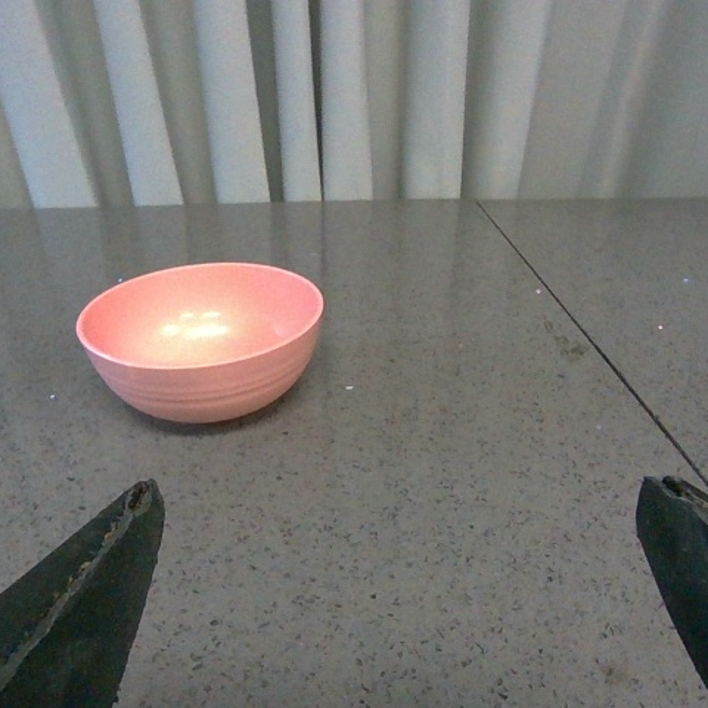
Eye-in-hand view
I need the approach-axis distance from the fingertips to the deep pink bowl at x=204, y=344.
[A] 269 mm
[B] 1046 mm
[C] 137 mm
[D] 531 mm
[A]
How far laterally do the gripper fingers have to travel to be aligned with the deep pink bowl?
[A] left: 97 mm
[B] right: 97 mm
[A]
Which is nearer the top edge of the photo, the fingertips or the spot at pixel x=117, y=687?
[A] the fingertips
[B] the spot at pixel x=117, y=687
[A]
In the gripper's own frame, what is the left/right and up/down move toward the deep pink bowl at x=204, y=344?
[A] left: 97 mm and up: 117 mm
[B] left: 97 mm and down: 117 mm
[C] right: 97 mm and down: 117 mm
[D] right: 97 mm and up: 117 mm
[B]
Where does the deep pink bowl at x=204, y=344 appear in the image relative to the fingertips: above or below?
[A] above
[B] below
[A]
